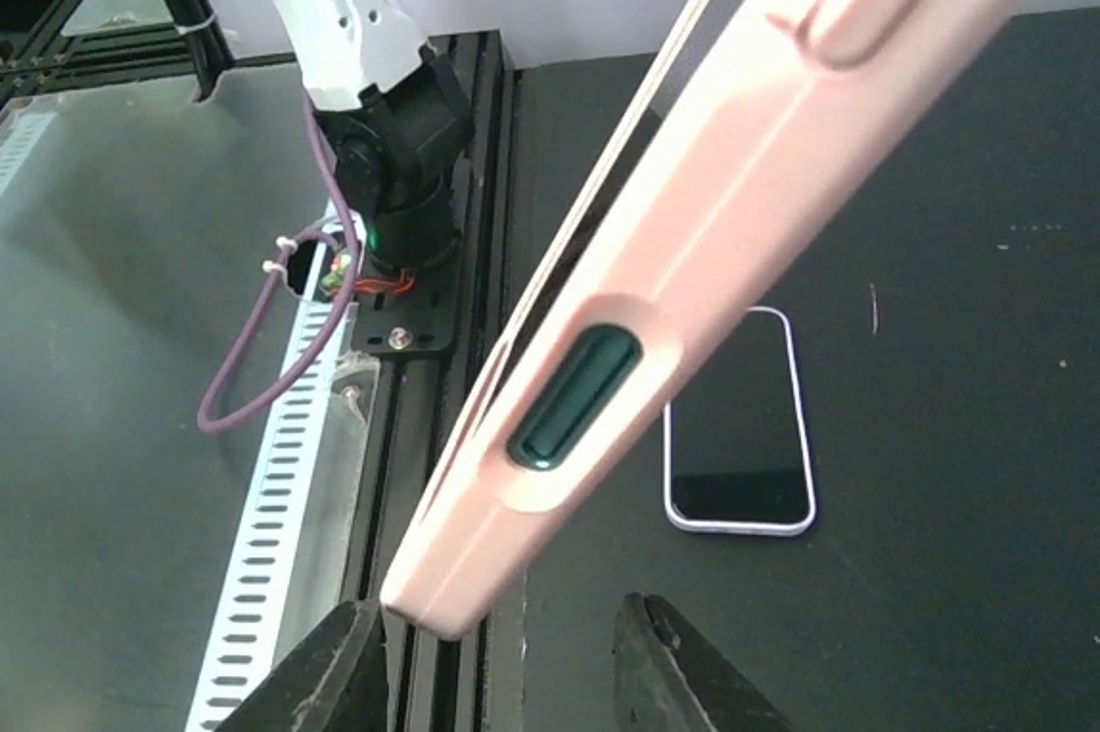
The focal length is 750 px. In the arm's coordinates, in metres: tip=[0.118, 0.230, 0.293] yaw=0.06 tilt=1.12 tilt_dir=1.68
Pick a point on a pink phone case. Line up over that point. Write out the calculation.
Pink phone case: at (573, 393)
Where the gripper would land: (500, 637)
Gap right in the picture ≈ 0.011 m
Gap up in the picture ≈ 0.005 m
Picture right, in the arm's axes = (cos(yaw), sin(yaw)) = (cos(0.06), sin(0.06)) = (0.998, 0.060)
Picture up, in the arm's axes = (-sin(yaw), cos(yaw)) = (-0.060, 0.998)
Move = gap right * picture right + gap up * picture up = 0.011 * (0.998, 0.060) + 0.005 * (-0.060, 0.998) = (0.011, 0.006) m
Target = tip + move = (0.118, 0.230) + (0.011, 0.006) = (0.129, 0.236) m
Length of the move = sqrt(0.011^2 + 0.006^2) = 0.013 m
Lined up before the move (within 0.02 m)? 0.013 < 0.02, so yes
